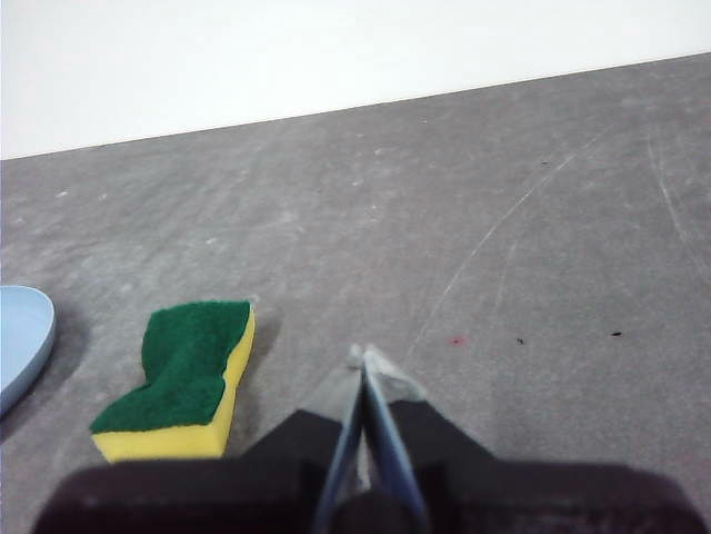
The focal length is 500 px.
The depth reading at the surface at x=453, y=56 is 69.9 cm.
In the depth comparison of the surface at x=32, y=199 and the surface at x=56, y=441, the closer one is the surface at x=56, y=441.
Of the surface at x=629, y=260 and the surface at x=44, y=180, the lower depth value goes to the surface at x=629, y=260.
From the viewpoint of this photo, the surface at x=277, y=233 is 46.5 cm away.
